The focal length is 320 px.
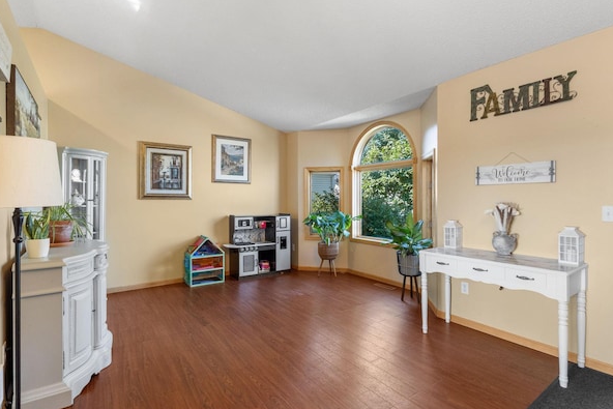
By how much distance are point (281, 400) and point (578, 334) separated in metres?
2.30

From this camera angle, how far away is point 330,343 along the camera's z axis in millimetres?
2804

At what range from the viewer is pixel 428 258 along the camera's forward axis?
3.03 m

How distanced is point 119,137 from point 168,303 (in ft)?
7.99

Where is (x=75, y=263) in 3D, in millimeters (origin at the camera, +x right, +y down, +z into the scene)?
(-1489, 380, 2008)

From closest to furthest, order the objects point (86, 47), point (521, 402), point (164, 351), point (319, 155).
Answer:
point (521, 402)
point (164, 351)
point (86, 47)
point (319, 155)

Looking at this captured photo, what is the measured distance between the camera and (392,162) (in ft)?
16.0

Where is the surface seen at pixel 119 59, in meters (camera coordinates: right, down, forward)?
(-2.61, -2.02, 4.40)

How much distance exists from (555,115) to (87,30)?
199 inches

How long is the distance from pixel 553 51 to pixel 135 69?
497cm

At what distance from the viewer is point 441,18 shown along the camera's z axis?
2529 millimetres

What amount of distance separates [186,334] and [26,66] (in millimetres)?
2910

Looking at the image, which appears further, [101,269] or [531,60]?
[531,60]

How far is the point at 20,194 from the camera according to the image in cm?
130

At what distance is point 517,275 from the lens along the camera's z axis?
2.43 meters

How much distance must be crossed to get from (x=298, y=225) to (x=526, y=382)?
4.02 meters

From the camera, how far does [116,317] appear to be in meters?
3.39

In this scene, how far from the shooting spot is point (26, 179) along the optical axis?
52.2 inches

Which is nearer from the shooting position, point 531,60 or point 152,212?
point 531,60

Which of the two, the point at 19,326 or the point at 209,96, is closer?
the point at 19,326

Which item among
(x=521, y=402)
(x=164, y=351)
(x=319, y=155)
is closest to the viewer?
(x=521, y=402)

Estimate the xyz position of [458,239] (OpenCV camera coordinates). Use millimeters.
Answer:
(1543, 360, 3252)

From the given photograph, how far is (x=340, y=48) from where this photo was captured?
123 inches
